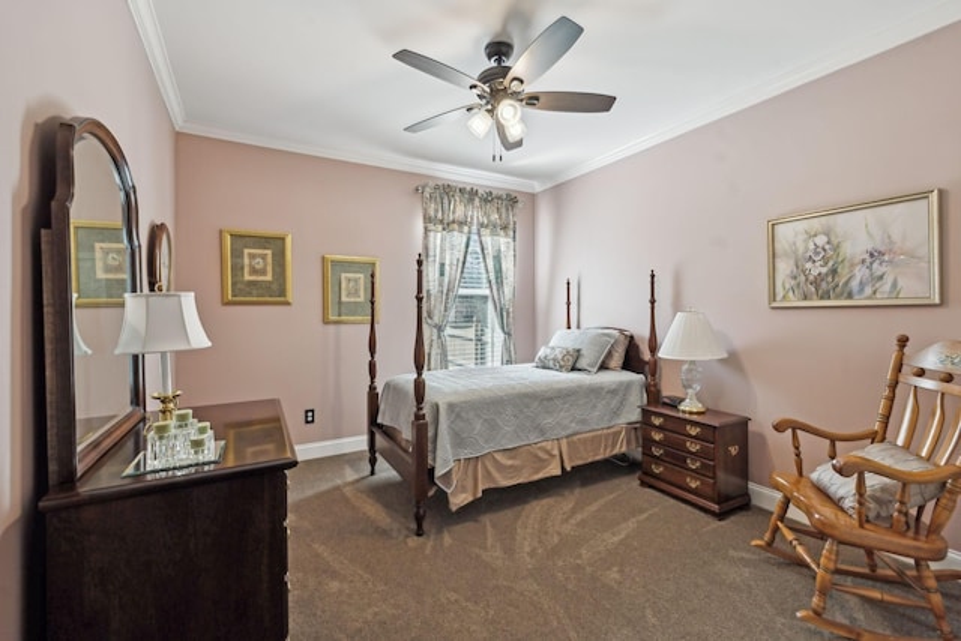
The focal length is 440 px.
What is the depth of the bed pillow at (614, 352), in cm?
373.2
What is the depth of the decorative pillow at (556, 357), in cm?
372.9
